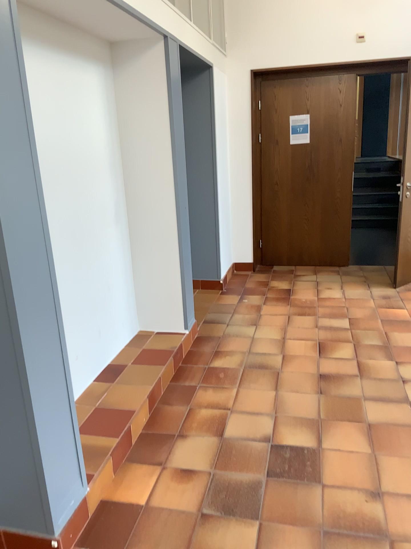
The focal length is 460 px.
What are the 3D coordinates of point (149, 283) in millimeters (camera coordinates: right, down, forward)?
(-413, 110, 3438)

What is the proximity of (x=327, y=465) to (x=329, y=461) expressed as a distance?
0.04 meters

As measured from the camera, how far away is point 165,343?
3.39 meters

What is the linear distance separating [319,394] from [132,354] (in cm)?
128

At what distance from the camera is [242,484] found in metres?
2.05

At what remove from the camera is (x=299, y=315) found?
4008 mm

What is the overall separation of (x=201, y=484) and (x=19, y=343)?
109 centimetres

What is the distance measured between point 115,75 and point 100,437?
2.27 m

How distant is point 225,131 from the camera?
458 cm

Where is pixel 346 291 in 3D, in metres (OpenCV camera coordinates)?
(1.42, 0.23, 4.56)

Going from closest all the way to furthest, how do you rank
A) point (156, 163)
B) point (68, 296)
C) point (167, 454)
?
point (167, 454) < point (68, 296) < point (156, 163)

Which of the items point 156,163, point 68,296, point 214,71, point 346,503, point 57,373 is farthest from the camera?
point 214,71

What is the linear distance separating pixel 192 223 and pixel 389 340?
218cm

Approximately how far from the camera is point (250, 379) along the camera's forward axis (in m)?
2.96

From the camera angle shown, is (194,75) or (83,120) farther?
(194,75)

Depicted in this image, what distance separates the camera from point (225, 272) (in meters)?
4.93

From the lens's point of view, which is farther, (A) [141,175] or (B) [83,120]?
(A) [141,175]

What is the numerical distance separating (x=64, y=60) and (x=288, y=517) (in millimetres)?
2478

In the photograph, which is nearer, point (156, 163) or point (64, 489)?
point (64, 489)

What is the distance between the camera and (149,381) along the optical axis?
2.76m

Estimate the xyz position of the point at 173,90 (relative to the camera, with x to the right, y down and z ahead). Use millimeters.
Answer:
(-209, -1194, 3055)

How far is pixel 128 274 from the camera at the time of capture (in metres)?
3.38

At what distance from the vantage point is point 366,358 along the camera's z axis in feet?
10.4
